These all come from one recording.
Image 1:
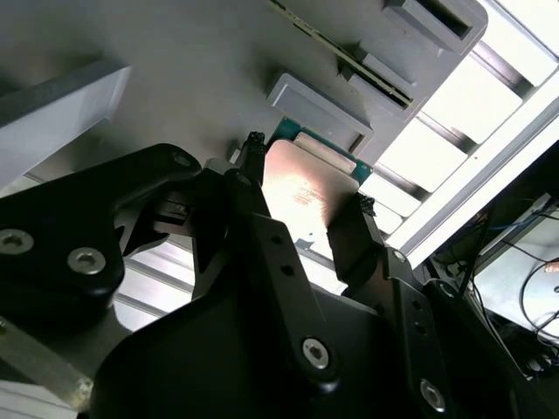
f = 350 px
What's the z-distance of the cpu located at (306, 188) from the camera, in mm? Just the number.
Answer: 146
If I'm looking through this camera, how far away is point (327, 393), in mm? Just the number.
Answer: 58
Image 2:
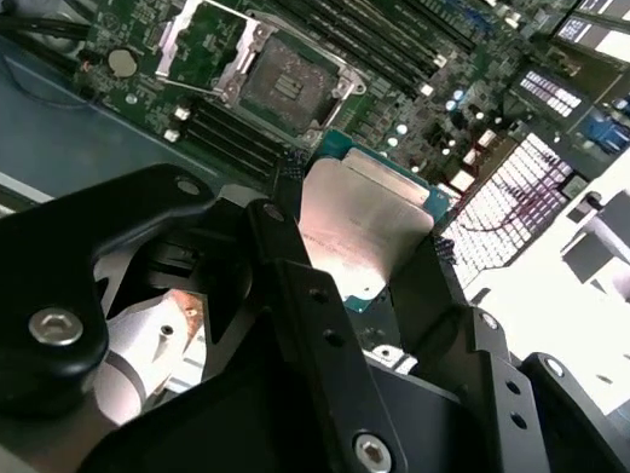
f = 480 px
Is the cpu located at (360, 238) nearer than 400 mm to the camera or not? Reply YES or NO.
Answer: YES
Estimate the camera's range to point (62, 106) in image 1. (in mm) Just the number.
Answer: 132
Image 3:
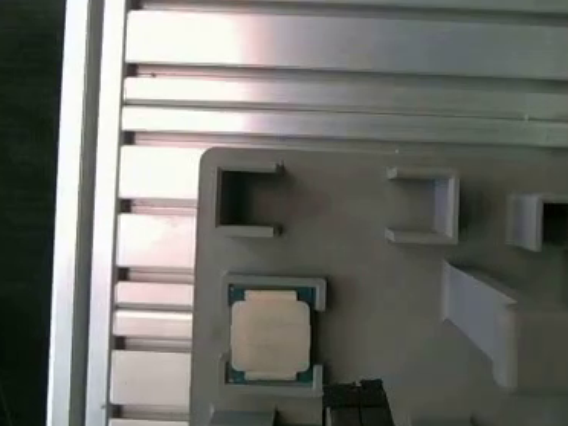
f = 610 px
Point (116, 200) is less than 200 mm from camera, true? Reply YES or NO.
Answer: NO
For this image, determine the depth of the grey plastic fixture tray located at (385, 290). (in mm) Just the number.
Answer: 347
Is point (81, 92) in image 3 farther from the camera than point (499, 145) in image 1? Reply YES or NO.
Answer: YES
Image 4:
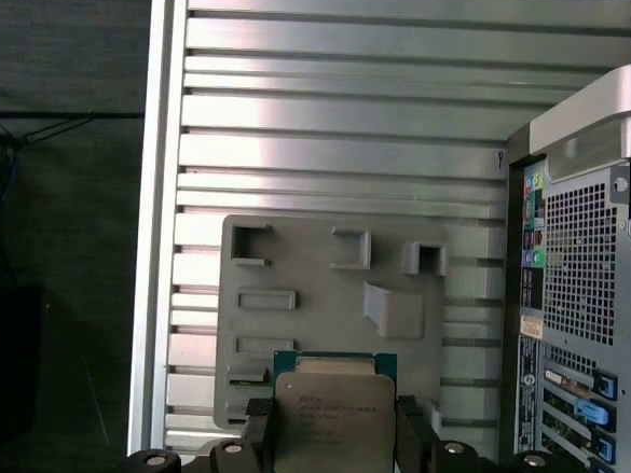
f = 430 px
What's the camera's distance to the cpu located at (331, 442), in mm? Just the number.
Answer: 149
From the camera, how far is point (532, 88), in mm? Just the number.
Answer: 436
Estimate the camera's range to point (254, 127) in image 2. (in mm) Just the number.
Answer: 387
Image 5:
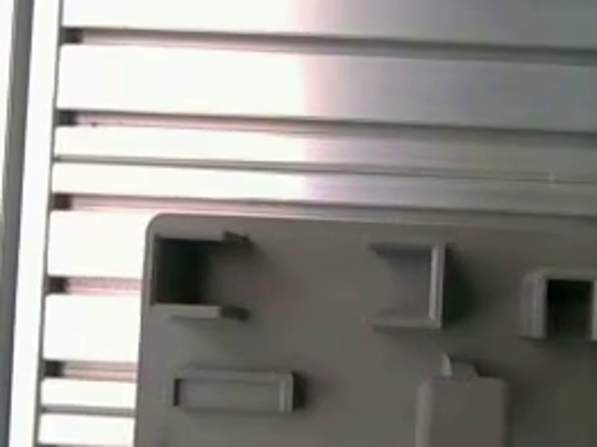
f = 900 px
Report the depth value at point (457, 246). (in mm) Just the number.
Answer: 414
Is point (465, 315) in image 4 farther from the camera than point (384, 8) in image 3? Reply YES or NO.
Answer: YES
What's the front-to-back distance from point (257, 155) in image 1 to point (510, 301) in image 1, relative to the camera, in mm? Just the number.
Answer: 1147
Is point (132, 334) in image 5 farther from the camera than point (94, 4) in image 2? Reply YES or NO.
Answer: YES
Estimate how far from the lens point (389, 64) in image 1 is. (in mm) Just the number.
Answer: 174
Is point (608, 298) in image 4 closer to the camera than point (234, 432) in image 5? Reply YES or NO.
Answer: YES
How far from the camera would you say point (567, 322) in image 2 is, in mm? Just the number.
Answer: 513
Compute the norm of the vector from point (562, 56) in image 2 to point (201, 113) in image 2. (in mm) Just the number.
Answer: 260
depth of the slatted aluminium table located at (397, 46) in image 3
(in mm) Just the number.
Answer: 348
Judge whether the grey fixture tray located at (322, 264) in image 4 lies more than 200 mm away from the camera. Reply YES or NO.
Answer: YES
